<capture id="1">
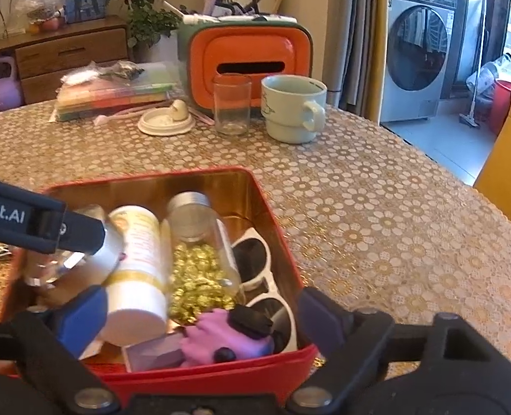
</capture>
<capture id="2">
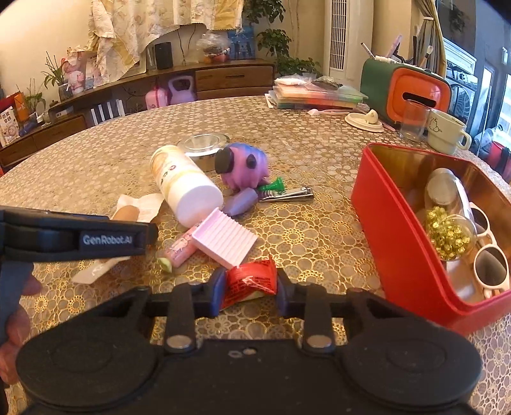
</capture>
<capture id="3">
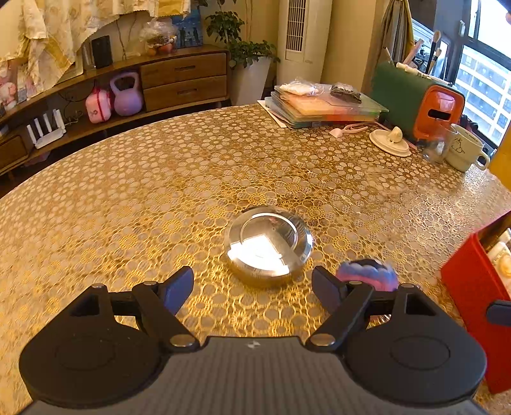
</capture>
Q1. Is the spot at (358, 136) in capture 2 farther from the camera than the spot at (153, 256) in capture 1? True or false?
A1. True.

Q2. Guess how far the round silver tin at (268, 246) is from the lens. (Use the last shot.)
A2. 0.194 m.

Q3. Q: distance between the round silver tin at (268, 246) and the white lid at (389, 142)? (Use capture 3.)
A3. 0.345 m.

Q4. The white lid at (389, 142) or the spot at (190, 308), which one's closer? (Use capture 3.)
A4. The spot at (190, 308).

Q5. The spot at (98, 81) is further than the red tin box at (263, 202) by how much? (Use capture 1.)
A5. 0.254 m.

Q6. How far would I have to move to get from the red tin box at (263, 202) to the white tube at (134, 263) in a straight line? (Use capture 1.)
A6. 0.105 m.

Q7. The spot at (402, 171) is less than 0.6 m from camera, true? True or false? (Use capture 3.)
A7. True.

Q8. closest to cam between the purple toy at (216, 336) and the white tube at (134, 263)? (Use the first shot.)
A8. The purple toy.

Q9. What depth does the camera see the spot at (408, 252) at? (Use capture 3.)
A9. 0.218 m.

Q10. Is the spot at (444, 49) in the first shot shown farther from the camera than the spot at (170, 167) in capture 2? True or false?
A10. True.

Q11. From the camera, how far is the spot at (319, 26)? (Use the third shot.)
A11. 1.172 m.

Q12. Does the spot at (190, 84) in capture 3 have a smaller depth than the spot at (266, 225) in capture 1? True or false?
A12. False.

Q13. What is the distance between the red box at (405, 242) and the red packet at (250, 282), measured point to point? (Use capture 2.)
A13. 0.105 m.

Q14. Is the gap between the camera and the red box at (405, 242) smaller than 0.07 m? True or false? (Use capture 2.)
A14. False.

